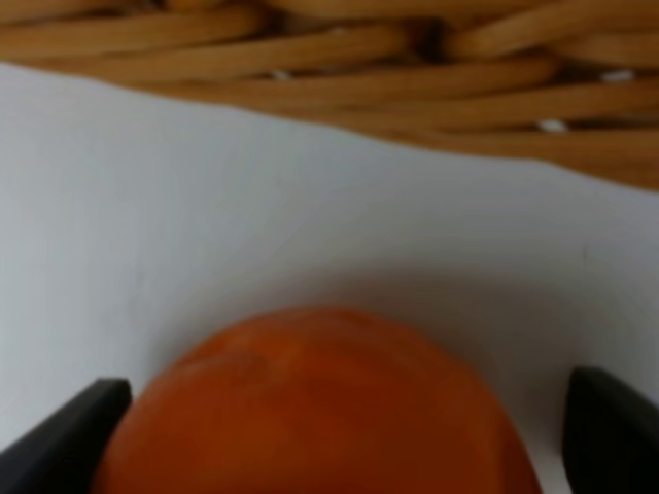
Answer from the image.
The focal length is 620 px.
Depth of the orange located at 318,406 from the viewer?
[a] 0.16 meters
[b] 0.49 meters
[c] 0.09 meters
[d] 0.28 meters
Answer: c
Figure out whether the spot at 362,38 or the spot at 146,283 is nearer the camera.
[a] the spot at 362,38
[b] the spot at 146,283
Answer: a
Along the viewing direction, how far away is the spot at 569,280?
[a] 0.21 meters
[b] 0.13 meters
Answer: b
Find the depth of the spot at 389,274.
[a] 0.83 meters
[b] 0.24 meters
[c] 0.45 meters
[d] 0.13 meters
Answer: d
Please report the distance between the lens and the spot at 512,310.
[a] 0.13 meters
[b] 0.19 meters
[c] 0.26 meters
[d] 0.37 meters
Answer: a
